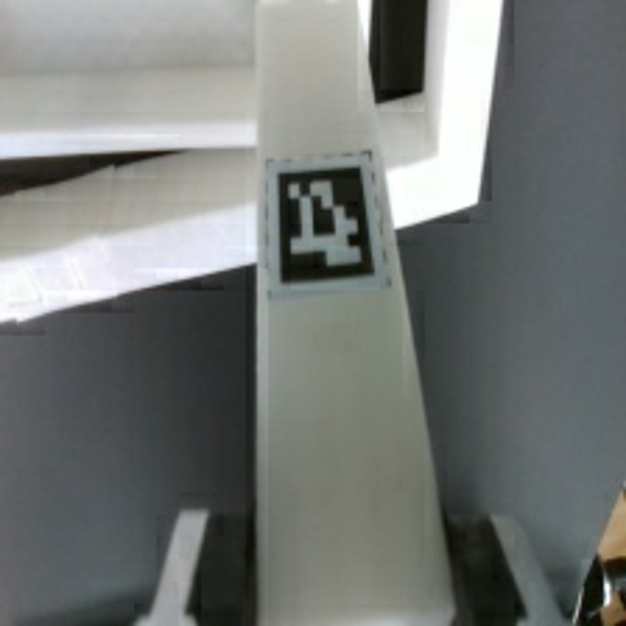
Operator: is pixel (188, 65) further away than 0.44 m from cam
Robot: nope
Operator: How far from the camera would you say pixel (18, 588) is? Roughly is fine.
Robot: 0.39 m from the camera.
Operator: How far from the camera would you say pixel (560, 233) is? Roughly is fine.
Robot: Maybe 0.26 m.
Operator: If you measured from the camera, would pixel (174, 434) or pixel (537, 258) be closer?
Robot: I'd say pixel (537, 258).
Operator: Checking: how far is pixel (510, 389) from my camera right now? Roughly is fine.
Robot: 0.32 m, roughly.
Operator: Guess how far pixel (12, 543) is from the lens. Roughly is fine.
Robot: Pixel (12, 543) sits about 0.35 m away.
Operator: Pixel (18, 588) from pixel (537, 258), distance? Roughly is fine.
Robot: Around 0.44 m.
